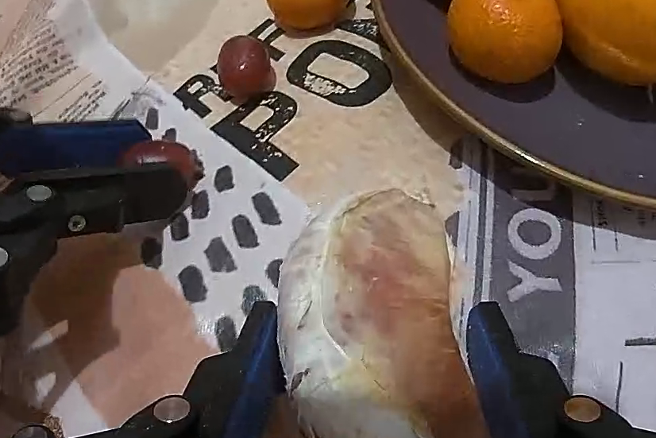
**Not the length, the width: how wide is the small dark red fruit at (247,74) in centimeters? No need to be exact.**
2 cm

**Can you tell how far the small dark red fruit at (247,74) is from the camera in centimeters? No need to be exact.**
17 cm

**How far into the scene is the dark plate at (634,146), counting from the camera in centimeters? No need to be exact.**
14 cm

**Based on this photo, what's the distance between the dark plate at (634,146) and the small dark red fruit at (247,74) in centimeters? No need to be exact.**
13 cm

